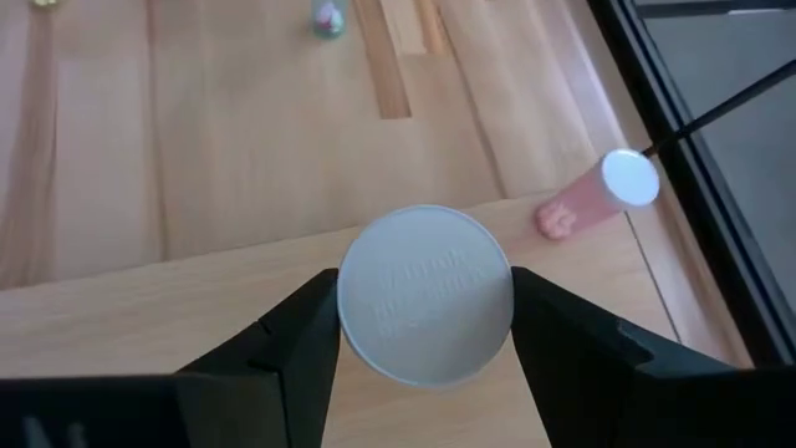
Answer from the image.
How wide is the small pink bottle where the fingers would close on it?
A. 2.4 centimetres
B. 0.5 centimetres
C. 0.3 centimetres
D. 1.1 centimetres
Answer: A.
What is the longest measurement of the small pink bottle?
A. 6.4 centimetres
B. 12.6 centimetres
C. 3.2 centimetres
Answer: A.
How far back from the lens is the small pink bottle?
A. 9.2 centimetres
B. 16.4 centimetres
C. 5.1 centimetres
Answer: B.
